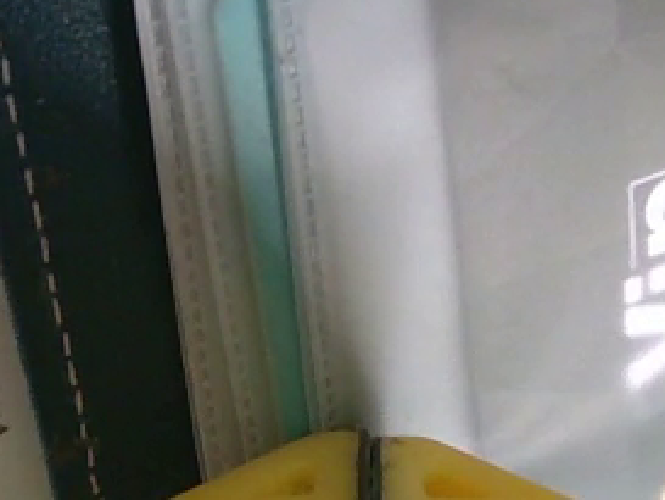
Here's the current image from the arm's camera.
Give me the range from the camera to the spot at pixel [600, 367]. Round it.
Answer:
Depth: 10 centimeters.
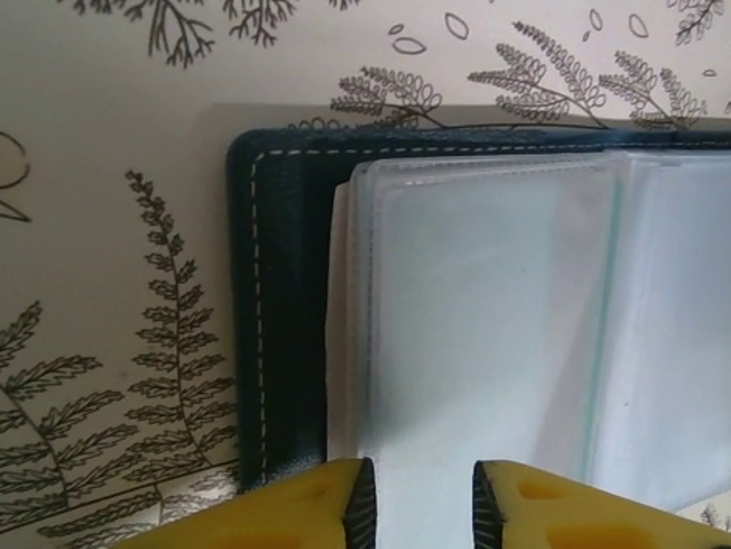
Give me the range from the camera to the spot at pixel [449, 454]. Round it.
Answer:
Depth: 11 centimeters.
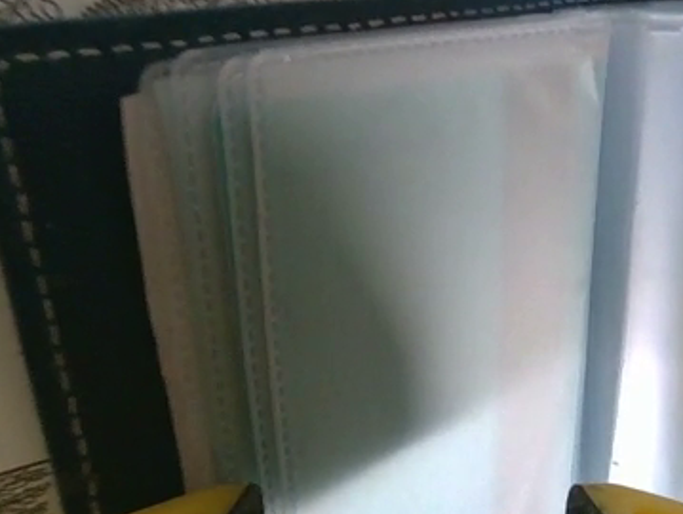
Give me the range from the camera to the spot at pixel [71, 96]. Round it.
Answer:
Depth: 8 centimeters.
